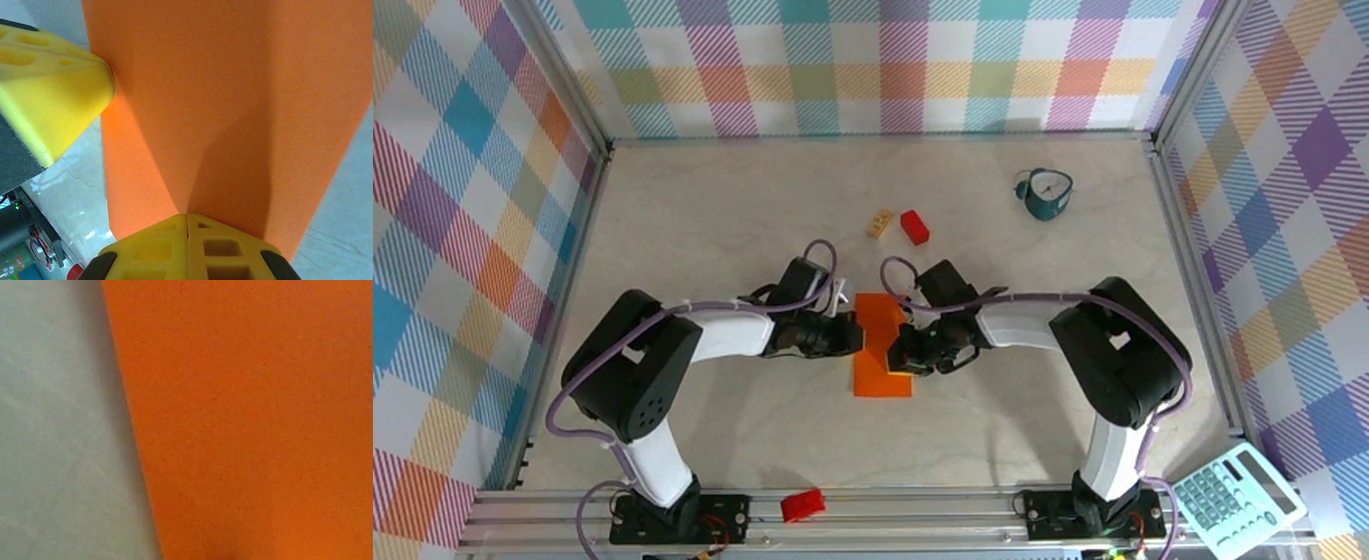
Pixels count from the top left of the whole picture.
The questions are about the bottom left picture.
Q: Which is the more faraway one, the spot at pixel 1,314 or the paper at 271,336?
A: The paper at 271,336
Q: Determine whether the spot at pixel 137,418 is located at a distance greater than 0.2 m from the camera. Answer yes or no.
A: No
Q: What's the distance between the spot at pixel 210,407 and the paper at 271,336, in meters? No need to be exact.
A: 0.02 m
